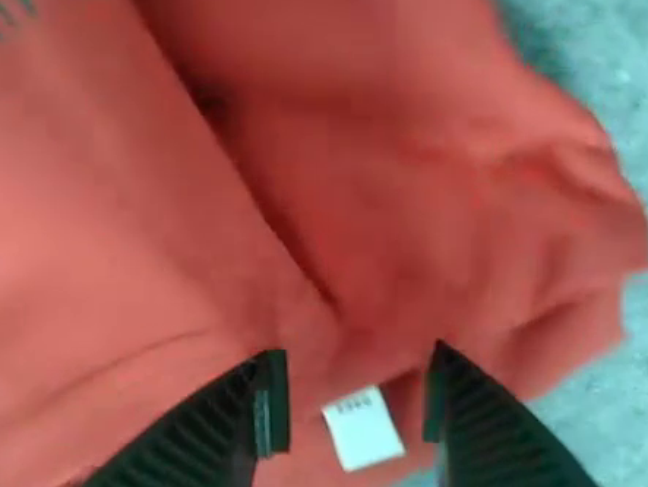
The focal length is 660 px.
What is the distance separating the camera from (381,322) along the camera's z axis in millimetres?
135

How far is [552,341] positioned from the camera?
0.136m

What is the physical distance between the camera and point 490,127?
0.405ft

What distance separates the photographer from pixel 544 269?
0.129 m

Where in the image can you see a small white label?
(366, 427)

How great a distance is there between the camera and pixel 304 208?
130 millimetres

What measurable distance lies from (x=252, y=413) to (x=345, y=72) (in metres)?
0.064

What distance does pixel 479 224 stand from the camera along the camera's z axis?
0.426ft

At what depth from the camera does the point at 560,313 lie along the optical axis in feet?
0.440

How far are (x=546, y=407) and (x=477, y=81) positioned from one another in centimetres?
10.7

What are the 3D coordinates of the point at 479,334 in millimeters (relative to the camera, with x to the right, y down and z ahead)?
(31, 18, 133)

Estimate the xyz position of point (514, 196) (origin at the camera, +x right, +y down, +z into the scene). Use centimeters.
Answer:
(3.7, -0.9, 12.8)

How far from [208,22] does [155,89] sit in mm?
16

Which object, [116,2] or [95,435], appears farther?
[95,435]

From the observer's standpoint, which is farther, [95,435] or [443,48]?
[95,435]

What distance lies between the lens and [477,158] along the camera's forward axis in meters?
0.127

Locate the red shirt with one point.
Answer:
(152, 198)
